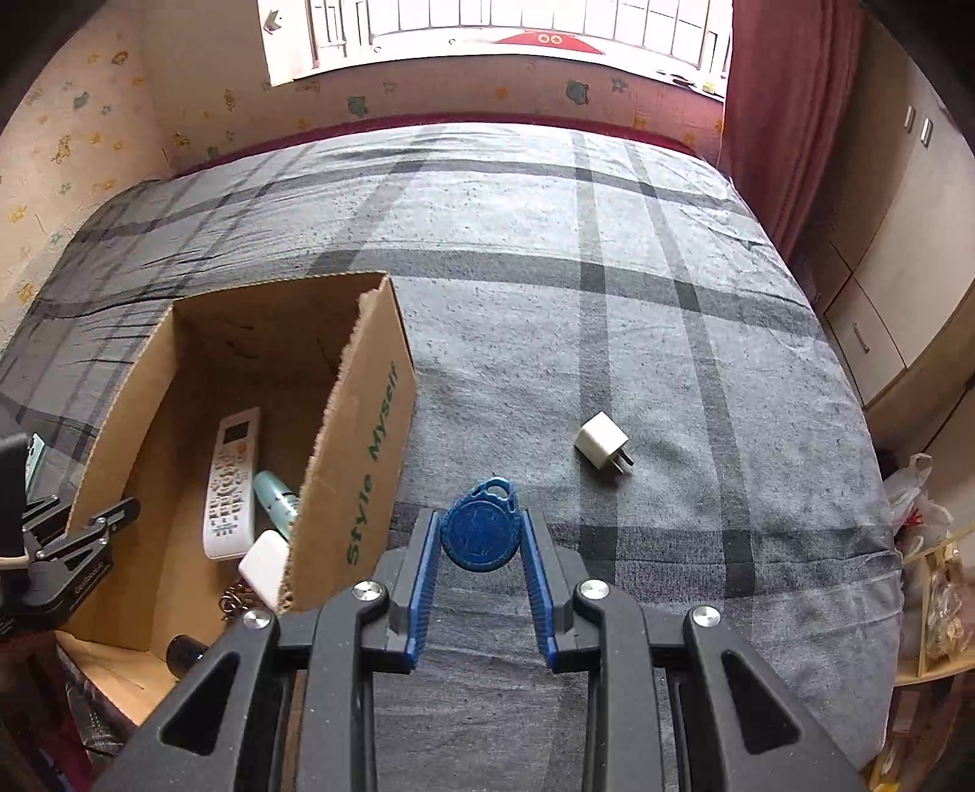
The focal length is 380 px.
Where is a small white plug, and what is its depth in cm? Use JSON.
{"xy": [601, 441], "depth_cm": 25.9}
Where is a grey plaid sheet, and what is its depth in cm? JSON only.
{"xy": [570, 276], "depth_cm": 37.9}
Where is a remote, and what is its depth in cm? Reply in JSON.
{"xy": [228, 515], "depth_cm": 22.5}
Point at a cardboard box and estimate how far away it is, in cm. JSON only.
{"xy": [316, 353], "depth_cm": 27.7}
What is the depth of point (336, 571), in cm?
15.7
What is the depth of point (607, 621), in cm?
6.5
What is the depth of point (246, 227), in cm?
49.4
